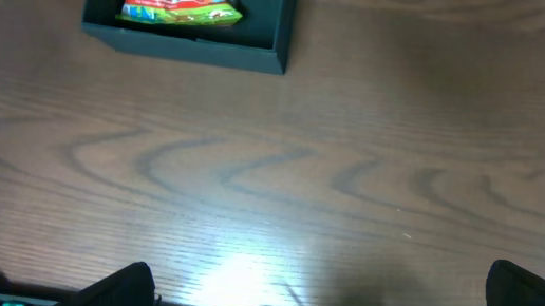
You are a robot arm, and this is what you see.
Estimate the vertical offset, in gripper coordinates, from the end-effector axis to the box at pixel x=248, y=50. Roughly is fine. Up: 0.03 m.
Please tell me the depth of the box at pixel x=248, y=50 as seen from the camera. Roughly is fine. 0.34 m.
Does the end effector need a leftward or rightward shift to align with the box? Left.
